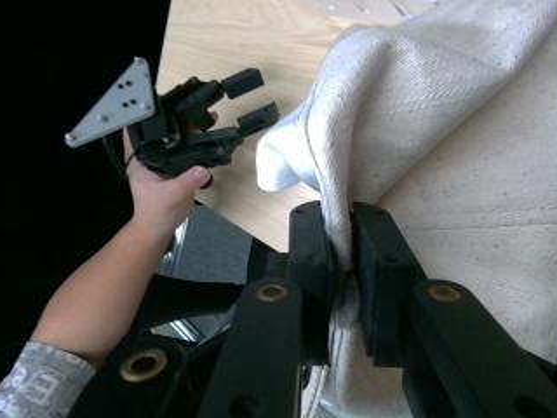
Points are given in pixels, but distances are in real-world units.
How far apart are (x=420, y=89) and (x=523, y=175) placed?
0.251 ft

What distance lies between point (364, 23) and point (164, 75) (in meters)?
0.32

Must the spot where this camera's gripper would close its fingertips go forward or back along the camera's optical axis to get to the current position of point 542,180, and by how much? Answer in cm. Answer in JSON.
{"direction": "forward", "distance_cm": 4.2}

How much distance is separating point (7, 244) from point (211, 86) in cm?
77.0

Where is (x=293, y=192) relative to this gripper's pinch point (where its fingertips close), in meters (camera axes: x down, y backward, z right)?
(-0.024, -0.296, 0.000)

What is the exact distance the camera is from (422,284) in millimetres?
75

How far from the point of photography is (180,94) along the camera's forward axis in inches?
14.84

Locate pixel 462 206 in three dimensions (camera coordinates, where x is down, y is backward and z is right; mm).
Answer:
(-1, -158, 79)

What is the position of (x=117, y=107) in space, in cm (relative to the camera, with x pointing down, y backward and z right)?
(-8.2, -31.3, -12.9)

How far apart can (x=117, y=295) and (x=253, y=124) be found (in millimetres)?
254

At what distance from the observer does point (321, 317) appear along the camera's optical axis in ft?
0.28

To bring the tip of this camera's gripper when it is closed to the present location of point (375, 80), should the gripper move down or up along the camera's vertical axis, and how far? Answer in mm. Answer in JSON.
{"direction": "up", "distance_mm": 44}

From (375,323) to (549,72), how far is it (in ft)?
0.45

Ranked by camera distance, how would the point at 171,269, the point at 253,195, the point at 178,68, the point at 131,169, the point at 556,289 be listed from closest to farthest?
the point at 556,289, the point at 131,169, the point at 253,195, the point at 178,68, the point at 171,269

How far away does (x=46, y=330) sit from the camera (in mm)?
431

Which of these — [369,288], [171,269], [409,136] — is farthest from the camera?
[171,269]

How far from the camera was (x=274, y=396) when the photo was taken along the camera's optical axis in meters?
0.05

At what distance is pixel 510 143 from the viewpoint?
6.05 inches

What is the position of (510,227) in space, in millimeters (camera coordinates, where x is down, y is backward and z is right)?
(8, -157, 101)

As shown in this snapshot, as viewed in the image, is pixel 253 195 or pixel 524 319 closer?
pixel 524 319

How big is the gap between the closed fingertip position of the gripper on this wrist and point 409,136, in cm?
4.3

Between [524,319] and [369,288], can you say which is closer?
[369,288]

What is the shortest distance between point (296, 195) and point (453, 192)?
0.25 meters

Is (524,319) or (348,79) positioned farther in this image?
(524,319)

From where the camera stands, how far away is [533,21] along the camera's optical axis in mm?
127

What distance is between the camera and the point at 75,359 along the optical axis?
0.42 metres

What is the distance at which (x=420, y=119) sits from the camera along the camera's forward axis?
0.12 meters
